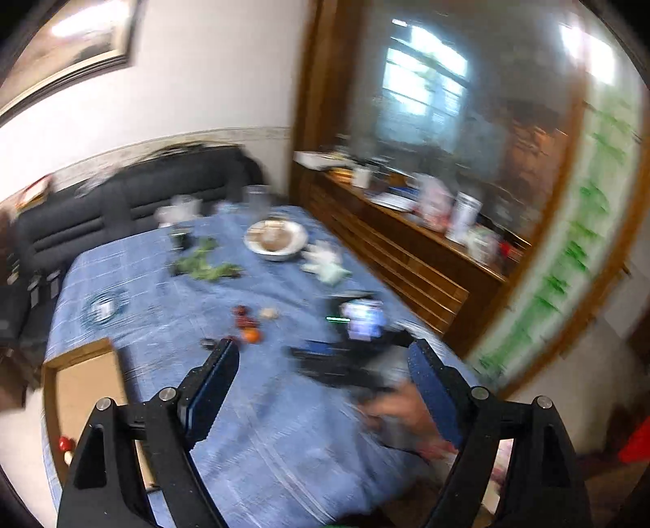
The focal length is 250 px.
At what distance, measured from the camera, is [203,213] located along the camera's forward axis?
111.6cm

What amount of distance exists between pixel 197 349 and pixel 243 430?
18.2 cm

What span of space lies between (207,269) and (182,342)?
23.1 centimetres

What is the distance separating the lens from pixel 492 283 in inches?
24.85

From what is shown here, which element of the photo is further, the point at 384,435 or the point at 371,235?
the point at 371,235

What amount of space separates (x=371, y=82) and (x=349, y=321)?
1.442 m

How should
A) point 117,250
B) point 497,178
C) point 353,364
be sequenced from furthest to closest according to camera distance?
point 497,178 > point 117,250 > point 353,364

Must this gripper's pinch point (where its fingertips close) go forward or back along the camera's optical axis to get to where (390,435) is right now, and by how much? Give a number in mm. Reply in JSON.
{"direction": "forward", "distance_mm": 131}

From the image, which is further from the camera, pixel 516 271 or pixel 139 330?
pixel 516 271

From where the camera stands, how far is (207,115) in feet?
4.145

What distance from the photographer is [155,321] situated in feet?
1.448

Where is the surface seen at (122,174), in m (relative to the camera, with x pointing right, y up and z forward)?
(-1.174, 0.579, 1.013)

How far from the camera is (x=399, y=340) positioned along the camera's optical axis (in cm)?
30.5

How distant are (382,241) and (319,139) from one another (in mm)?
757

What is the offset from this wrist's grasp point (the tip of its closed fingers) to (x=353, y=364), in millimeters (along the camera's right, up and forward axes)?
(32, -64, 126)

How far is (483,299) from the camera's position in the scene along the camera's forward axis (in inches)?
26.64

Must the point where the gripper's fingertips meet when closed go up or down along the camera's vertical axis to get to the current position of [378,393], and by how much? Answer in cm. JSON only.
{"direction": "down", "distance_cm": 9.7}

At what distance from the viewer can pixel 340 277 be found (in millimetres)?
627

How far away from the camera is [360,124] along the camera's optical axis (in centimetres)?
128.7

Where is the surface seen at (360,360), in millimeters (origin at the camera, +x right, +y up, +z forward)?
(40, -94, 258)

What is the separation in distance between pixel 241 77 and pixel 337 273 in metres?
1.555

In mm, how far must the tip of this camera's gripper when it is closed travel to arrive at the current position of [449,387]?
70

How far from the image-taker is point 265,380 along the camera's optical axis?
39.3 centimetres

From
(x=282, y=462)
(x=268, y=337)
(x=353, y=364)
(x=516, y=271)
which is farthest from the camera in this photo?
(x=516, y=271)

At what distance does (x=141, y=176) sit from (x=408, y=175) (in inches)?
56.84

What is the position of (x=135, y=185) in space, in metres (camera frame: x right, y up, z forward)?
(-1.067, 0.498, 1.051)

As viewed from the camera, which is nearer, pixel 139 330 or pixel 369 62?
pixel 139 330
